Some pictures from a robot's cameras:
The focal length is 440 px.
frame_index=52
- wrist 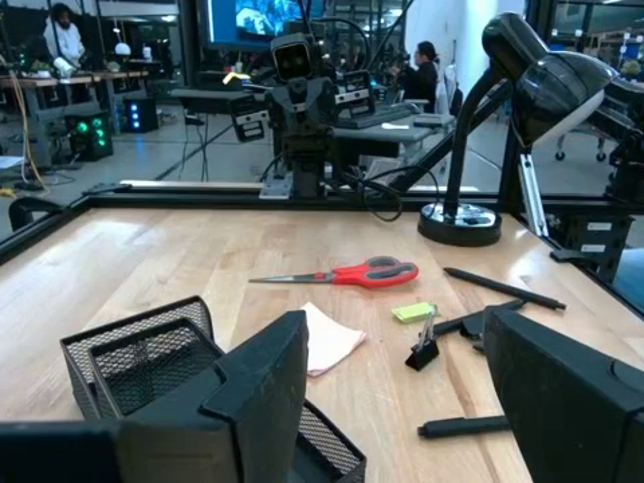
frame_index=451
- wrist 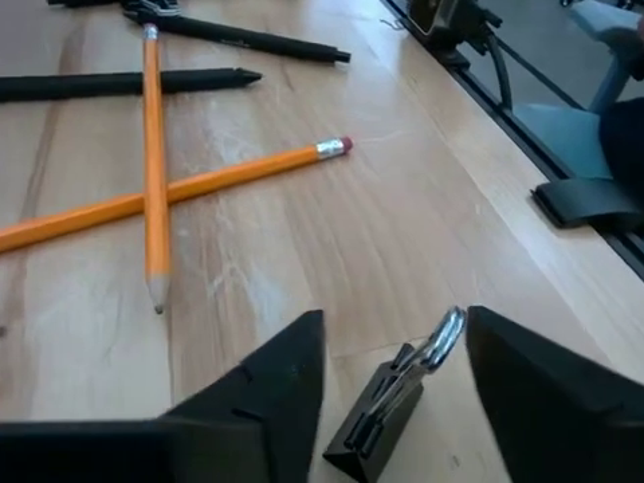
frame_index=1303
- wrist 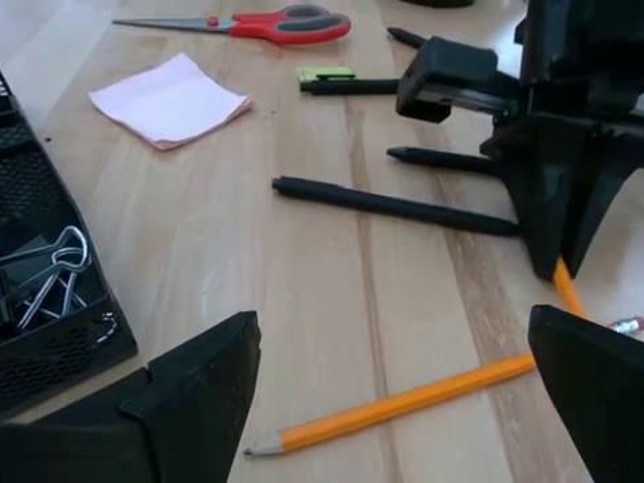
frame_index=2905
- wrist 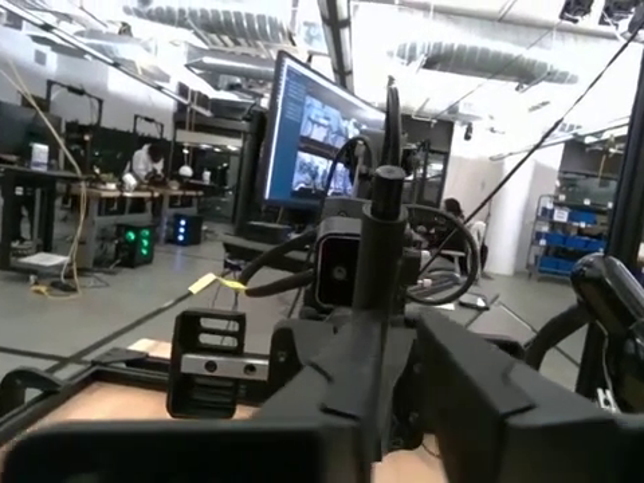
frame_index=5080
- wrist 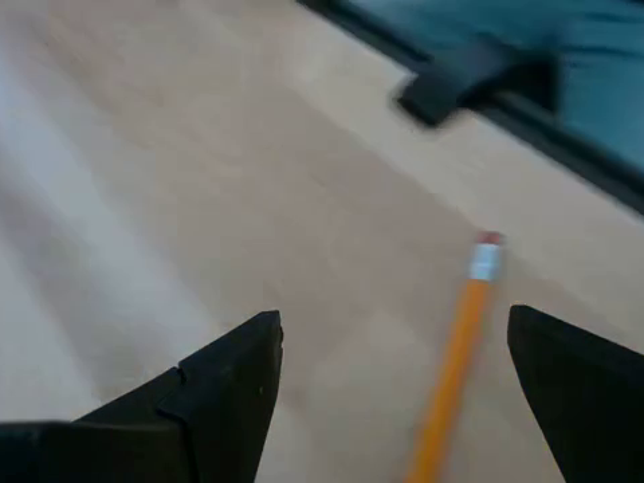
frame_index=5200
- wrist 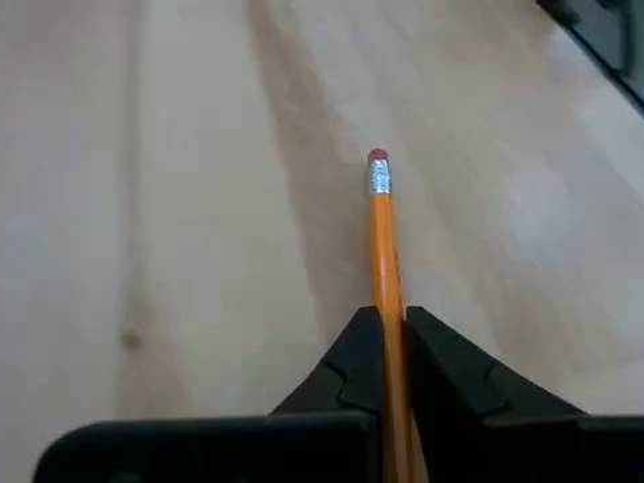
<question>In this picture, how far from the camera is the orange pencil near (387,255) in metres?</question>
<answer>0.113 m</answer>
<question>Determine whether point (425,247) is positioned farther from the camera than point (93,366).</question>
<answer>yes</answer>
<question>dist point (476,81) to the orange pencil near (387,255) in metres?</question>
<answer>0.122 m</answer>
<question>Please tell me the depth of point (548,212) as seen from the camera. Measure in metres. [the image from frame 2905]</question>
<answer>5.198 m</answer>
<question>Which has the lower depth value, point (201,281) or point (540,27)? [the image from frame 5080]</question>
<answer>point (201,281)</answer>
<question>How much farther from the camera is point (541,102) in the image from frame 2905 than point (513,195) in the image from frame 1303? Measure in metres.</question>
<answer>4.488 m</answer>
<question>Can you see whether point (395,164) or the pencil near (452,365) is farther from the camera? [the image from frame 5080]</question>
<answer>point (395,164)</answer>
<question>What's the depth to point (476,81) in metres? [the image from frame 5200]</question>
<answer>0.192 m</answer>
